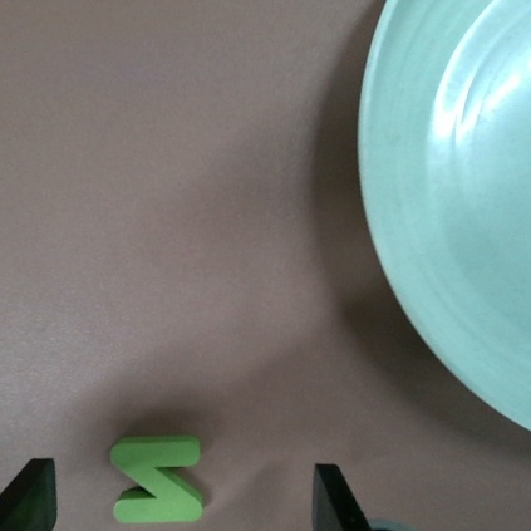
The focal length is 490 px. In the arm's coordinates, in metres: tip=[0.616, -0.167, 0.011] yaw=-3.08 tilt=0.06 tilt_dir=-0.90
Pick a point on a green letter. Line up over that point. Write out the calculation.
Green letter: at (165, 498)
Going straight down, the gripper lands at: (187, 475)
Gap right in the picture ≈ -0.008 m
Gap up in the picture ≈ -0.007 m
Picture right, in the arm's axes = (cos(yaw), sin(yaw)) = (cos(-3.08), sin(-3.08)) = (-0.998, -0.062)
Picture up, in the arm's axes = (-sin(yaw), cos(yaw)) = (0.062, -0.998)
Move = gap right · picture right + gap up · picture up = -0.008 · (-0.998, -0.062) + (-0.007) · (0.062, -0.998) = (0.008, 0.007) m
Target = tip + move = (0.616, -0.167) + (0.008, 0.007) = (0.624, -0.160) m
Length of the move = √(0.008² + 0.007²) = 0.011 m
Already lined up (within 0.02 m)? 0.011 < 0.02, so yes
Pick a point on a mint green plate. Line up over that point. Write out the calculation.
Mint green plate: at (485, 119)
Going straight down, the gripper lands at: (187, 475)
Gap right in the picture ≈ 0.104 m
Gap up in the picture ≈ 0.124 m
Picture right, in the arm's axes = (cos(yaw), sin(yaw)) = (cos(-3.08), sin(-3.08)) = (-0.998, -0.062)
Picture up, in the arm's axes = (-sin(yaw), cos(yaw)) = (0.062, -0.998)
Move = gap right · picture right + gap up · picture up = 0.104 · (-0.998, -0.062) + 0.124 · (0.062, -0.998) = (-0.096, -0.130) m
Target = tip + move = (0.616, -0.167) + (-0.096, -0.130) = (0.520, -0.297) m
Length of the move = √((-0.096)² + (-0.130)²) = 0.162 m
Already lined up (within 0.02 m)? 0.162 ≥ 0.02, so no
